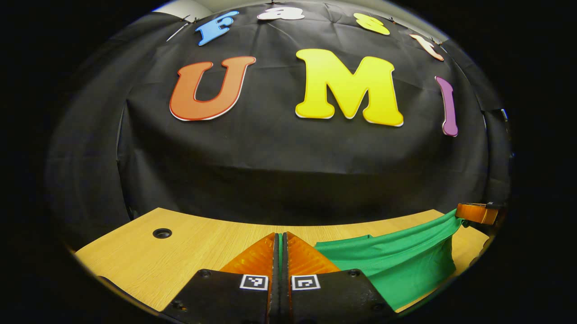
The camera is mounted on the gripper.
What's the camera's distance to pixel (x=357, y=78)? 34 centimetres
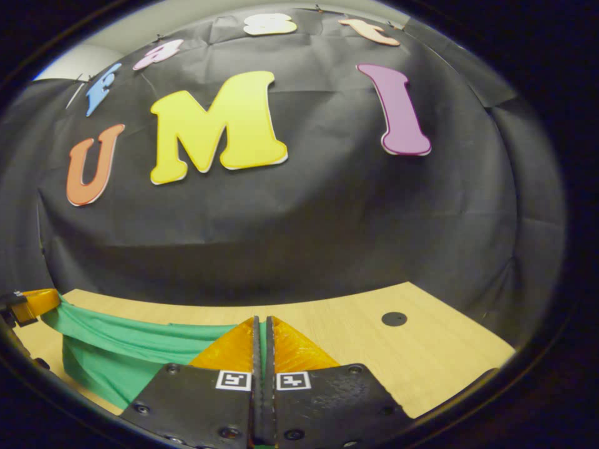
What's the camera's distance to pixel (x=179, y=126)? 39 centimetres
